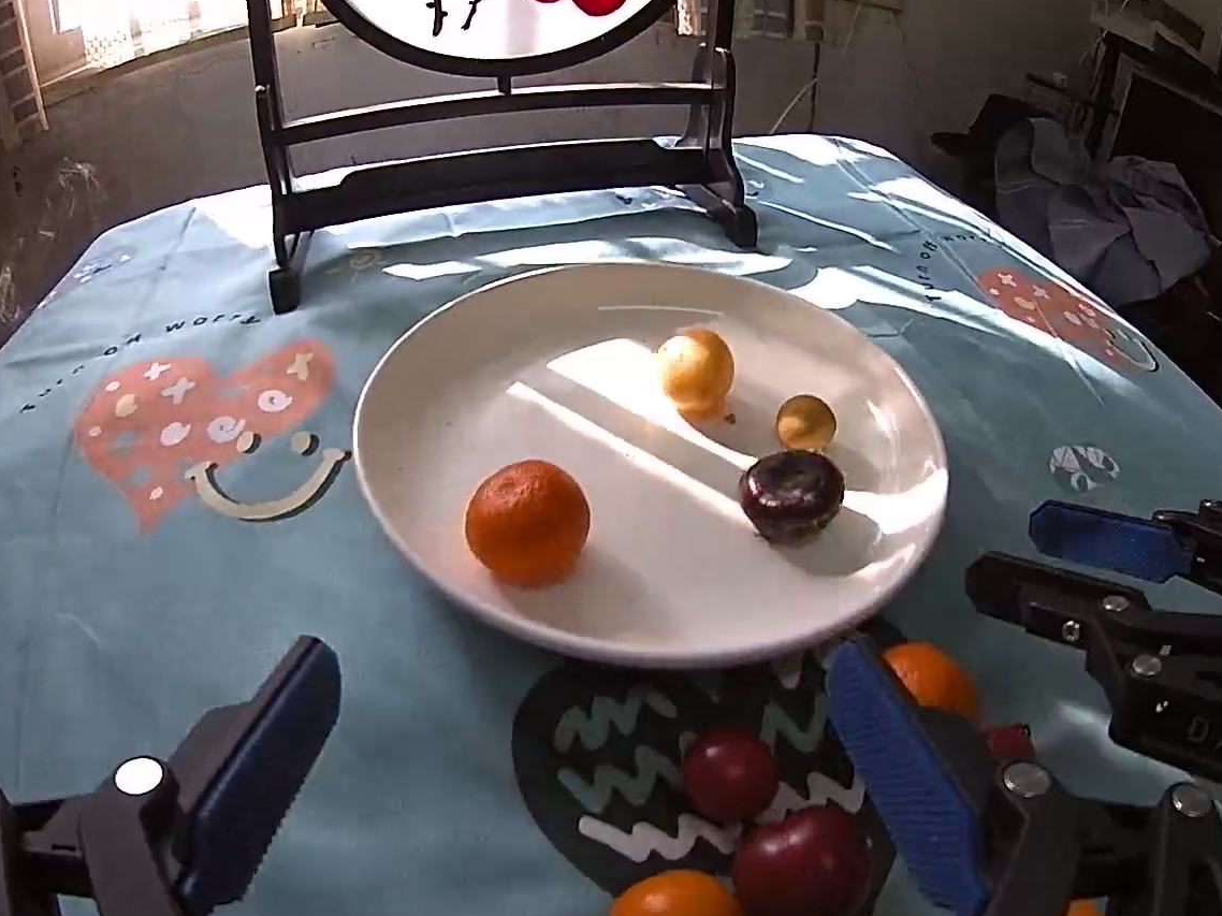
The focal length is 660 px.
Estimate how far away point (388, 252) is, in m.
0.45
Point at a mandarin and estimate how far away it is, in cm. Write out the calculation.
Pixel: (527, 521)
Edges: (527, 460), (527, 589)
Size in the image = 589 - 460 = 129 px
Real size ≈ 4.5 cm
Distance = focal length * real size / size in the image = 660 * 4.5 / 129 = 23.0 cm
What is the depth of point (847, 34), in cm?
99.5
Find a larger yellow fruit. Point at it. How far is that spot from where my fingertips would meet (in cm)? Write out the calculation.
Where the fingertips would meet: at (579, 631), depth ≈ 13.1 cm
Larger yellow fruit: at (694, 373), depth ≈ 29.0 cm
Forward = object depth - fingertip depth = 29.0 - 13.1 = 15.9 cm
Right of the fingertips ≈ 5.1 cm
Down from the fingertips ≈ -7.3 cm
Distance = sqrt(forward^2 + right^2 + down^2) = sqrt(15.9^2 + 5.1^2 + (-7.3)^2) = 18.2 cm
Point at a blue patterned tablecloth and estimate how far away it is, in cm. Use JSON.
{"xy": [44, 594], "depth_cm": 21.6}
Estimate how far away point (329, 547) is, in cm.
25.7
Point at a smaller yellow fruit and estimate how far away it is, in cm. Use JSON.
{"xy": [805, 422], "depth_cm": 28.0}
